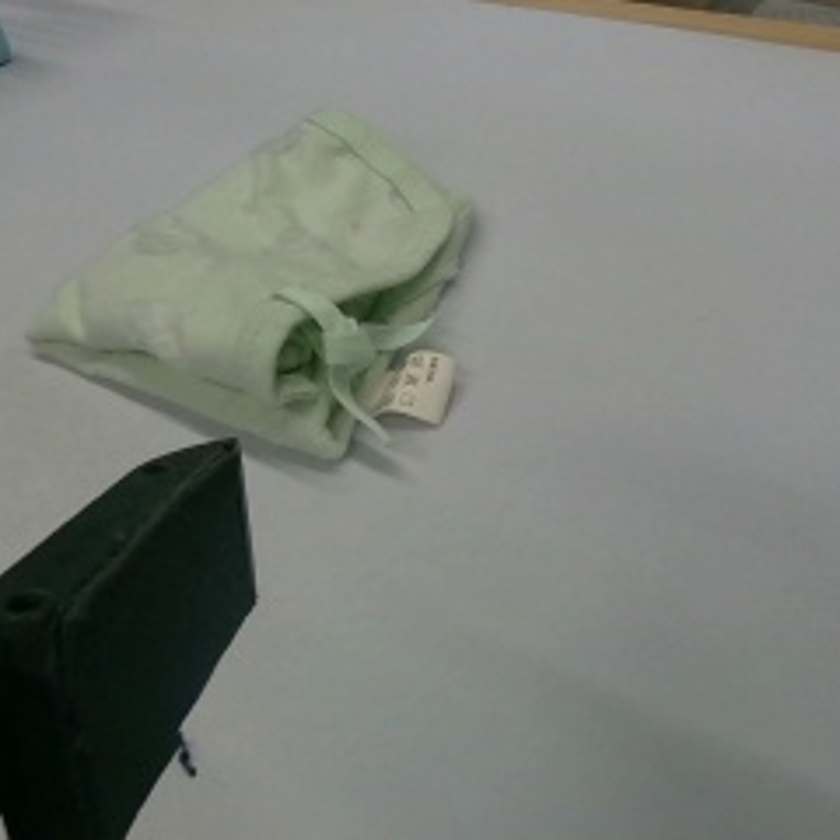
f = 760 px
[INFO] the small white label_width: 16 millimetres.
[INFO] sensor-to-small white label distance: 200 millimetres.
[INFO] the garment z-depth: 190 millimetres.
